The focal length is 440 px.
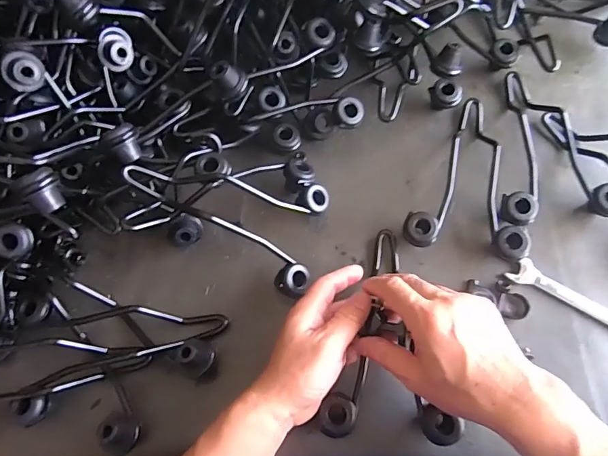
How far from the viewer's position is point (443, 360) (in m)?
0.306

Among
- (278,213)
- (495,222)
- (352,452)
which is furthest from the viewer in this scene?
(278,213)

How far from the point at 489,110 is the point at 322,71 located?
7.77 inches

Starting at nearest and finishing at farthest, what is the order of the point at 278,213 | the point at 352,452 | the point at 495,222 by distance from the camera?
the point at 352,452
the point at 495,222
the point at 278,213

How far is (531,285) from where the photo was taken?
0.425 m

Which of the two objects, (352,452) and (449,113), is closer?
(352,452)

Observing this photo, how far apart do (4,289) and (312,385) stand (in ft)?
1.008

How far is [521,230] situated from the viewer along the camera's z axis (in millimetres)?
420

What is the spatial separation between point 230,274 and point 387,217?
0.175m

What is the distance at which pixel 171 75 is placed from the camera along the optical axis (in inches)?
18.37

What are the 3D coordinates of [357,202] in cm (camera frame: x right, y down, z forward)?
(5.8, -2.7, 47.7)

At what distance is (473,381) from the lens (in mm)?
301

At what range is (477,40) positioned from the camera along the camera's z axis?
55.1 centimetres

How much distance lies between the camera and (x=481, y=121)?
50.0 centimetres

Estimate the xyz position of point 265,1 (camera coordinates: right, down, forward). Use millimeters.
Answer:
(-42, -248, 482)

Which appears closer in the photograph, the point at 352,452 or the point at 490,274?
the point at 352,452

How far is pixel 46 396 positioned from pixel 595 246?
544mm

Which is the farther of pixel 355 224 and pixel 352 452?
pixel 355 224

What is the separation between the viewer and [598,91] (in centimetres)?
52.4

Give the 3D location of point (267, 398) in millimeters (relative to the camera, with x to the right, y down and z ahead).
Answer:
(-27, 127, 326)

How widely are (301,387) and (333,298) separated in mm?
96

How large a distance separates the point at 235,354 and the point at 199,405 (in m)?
0.057

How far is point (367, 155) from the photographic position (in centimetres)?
50.6
